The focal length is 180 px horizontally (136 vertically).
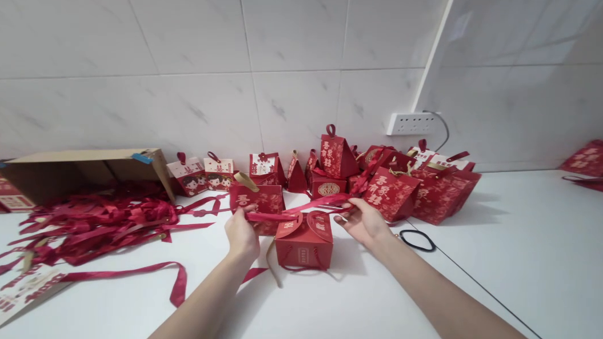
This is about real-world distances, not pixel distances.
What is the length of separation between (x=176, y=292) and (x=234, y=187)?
0.240m

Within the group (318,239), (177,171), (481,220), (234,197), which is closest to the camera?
(318,239)

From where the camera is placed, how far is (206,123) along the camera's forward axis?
57.1cm

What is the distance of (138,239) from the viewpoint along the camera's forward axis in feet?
1.143

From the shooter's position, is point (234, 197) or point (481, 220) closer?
point (234, 197)

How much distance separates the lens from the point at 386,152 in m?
0.469

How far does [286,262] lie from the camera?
279 millimetres

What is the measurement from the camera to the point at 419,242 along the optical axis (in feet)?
1.152

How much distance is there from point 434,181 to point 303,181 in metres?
0.334

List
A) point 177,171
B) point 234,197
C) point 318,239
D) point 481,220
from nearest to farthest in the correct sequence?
point 318,239 → point 234,197 → point 481,220 → point 177,171

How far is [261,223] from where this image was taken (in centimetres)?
33.7

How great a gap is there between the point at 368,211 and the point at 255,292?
0.793 ft

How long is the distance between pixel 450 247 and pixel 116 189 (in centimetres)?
89.1

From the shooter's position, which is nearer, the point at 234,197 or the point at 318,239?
the point at 318,239

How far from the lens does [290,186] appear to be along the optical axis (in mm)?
587

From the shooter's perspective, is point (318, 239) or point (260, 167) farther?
point (260, 167)

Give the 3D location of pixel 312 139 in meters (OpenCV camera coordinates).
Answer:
(0.033, -0.131, 0.622)

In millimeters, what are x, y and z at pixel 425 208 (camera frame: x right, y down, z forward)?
(295, 125, 433)

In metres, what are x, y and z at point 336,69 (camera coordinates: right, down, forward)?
(0.094, -0.358, 0.541)

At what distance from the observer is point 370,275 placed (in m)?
0.281

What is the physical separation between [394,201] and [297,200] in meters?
0.267

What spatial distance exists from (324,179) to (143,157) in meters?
0.468

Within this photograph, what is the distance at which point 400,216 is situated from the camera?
0.423 metres
